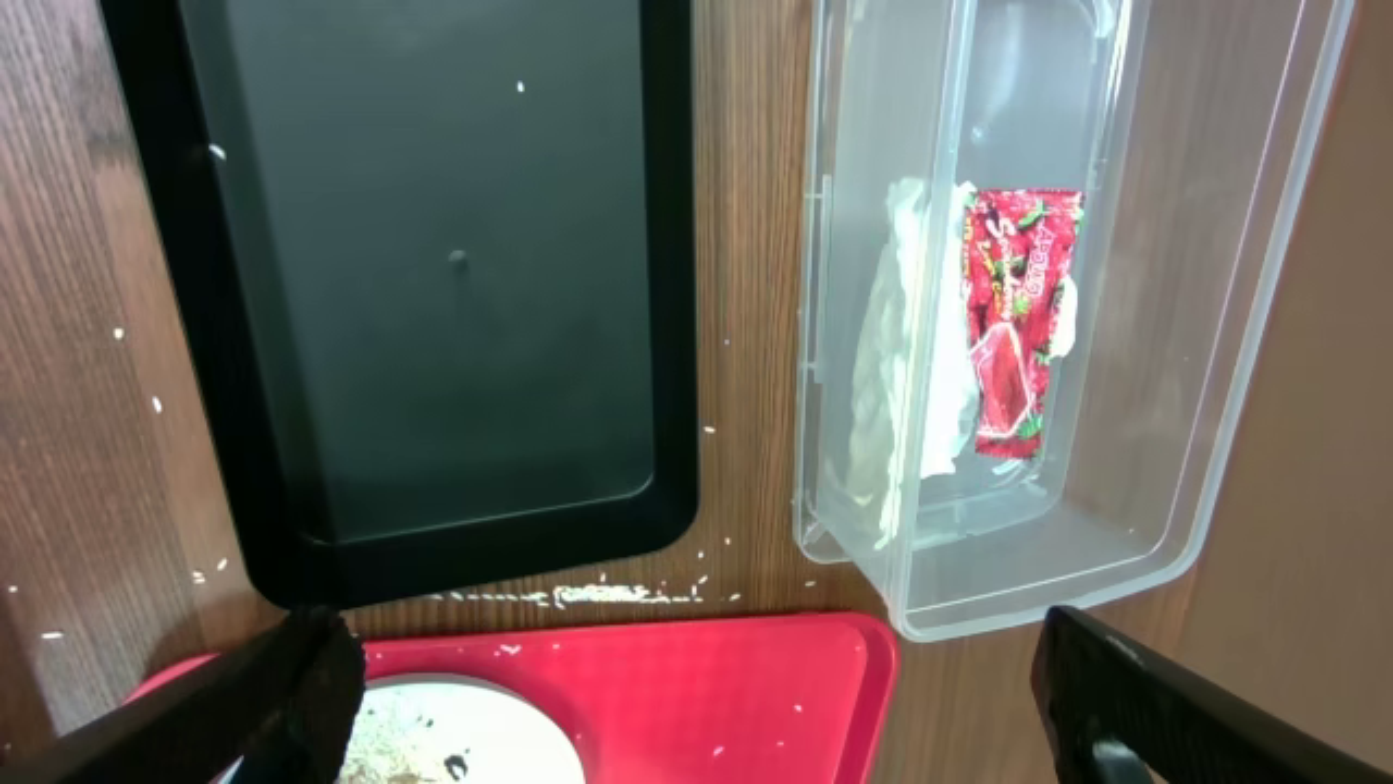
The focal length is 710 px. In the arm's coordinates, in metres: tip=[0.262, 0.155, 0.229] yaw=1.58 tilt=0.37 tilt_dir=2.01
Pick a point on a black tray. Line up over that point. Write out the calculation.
Black tray: at (418, 153)
Where the gripper would land: (518, 315)
Offset right in the picture ≈ -0.033 m
Offset up in the picture ≈ 0.067 m
Picture right, in the arm's axes = (cos(yaw), sin(yaw)) = (cos(1.58), sin(1.58)) = (-0.009, 1.000)
Picture up, in the arm's axes = (-sin(yaw), cos(yaw)) = (-1.000, -0.009)
Move = offset right · picture right + offset up · picture up = -0.033 · (-0.009, 1.000) + 0.067 · (-1.000, -0.009) = (-0.067, -0.034) m
New position = tip + move = (0.262, 0.155) + (-0.067, -0.034) = (0.195, 0.121) m
Distance to move = √((-0.067)² + (-0.034)²) = 0.075 m
Lined up already (within 0.02 m)? 0.075 ≥ 0.02, so no
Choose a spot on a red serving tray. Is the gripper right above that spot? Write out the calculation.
Red serving tray: at (747, 697)
Where the gripper would land: (518, 315)
Offset right in the picture ≈ 0.119 m
Offset up in the picture ≈ -0.241 m
Picture right, in the arm's axes = (cos(yaw), sin(yaw)) = (cos(1.58), sin(1.58)) = (-0.009, 1.000)
Picture up, in the arm's axes = (-sin(yaw), cos(yaw)) = (-1.000, -0.009)
Move = offset right · picture right + offset up · picture up = 0.119 · (-0.009, 1.000) + (-0.241) · (-1.000, -0.009) = (0.240, 0.121) m
New position = tip + move = (0.262, 0.155) + (0.240, 0.121) = (0.502, 0.276) m
Distance to move = √(0.240² + 0.121²) = 0.269 m
Lined up (within 0.02 m)? 0.269 ≥ 0.02, so no
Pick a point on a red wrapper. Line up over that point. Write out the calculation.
Red wrapper: at (1024, 221)
Where the gripper would land: (518, 315)
Offset right in the picture ≈ 0.234 m
Offset up in the picture ≈ 0.040 m
Picture right, in the arm's axes = (cos(yaw), sin(yaw)) = (cos(1.58), sin(1.58)) = (-0.009, 1.000)
Picture up, in the arm's axes = (-sin(yaw), cos(yaw)) = (-1.000, -0.009)
Move = offset right · picture right + offset up · picture up = 0.234 · (-0.009, 1.000) + 0.040 · (-1.000, -0.009) = (-0.042, 0.234) m
New position = tip + move = (0.262, 0.155) + (-0.042, 0.234) = (0.220, 0.389) m
Distance to move = √((-0.042)² + 0.234²) = 0.238 m
Lined up already (within 0.02 m)? 0.238 ≥ 0.02, so no
